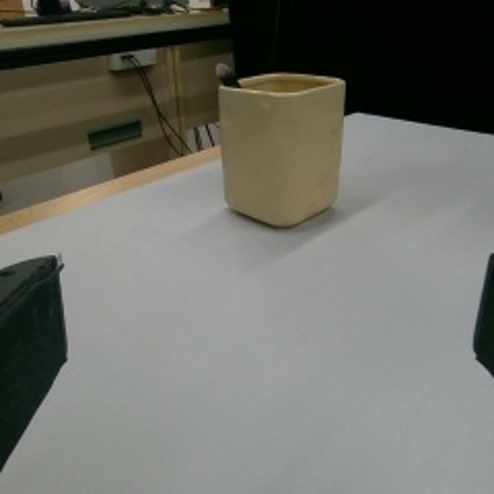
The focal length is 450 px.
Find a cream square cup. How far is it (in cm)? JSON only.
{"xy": [283, 112], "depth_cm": 31.7}
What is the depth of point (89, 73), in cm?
143.1
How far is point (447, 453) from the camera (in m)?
0.187
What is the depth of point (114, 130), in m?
1.570
